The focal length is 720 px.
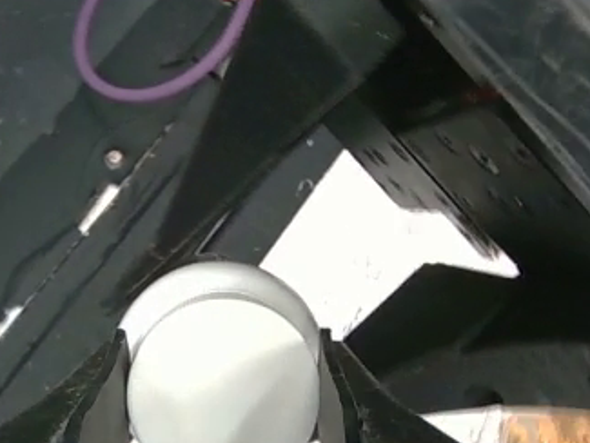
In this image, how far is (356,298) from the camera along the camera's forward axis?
446mm

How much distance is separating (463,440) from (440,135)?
340 mm

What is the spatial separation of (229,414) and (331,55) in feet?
0.236

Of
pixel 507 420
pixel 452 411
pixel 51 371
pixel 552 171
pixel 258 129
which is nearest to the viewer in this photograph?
pixel 552 171

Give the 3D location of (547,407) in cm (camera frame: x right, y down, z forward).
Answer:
(4.8, 3.6, 13.6)

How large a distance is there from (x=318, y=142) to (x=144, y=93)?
122 millimetres

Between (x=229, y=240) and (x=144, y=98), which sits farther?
(x=229, y=240)

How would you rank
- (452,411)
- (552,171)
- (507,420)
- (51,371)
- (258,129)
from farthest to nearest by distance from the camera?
(507,420) → (51,371) → (452,411) → (258,129) → (552,171)

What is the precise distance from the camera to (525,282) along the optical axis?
0.492 feet

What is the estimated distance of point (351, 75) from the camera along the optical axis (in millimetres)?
106

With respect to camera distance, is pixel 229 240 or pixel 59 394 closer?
pixel 59 394

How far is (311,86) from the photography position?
114 millimetres

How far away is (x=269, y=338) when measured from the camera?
0.140m

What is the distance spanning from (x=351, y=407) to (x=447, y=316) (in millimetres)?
65

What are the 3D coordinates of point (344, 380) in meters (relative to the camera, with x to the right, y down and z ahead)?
(0.008, 0.026, 0.116)

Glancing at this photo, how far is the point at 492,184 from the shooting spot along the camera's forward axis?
13.0cm

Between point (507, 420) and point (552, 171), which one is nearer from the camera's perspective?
point (552, 171)

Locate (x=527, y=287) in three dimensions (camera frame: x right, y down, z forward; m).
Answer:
(0.047, 0.014, 0.148)

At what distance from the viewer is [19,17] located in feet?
1.529

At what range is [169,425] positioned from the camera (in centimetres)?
13.5

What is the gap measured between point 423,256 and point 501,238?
31.5 cm

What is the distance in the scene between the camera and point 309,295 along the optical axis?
44.1cm

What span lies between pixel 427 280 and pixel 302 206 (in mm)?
270
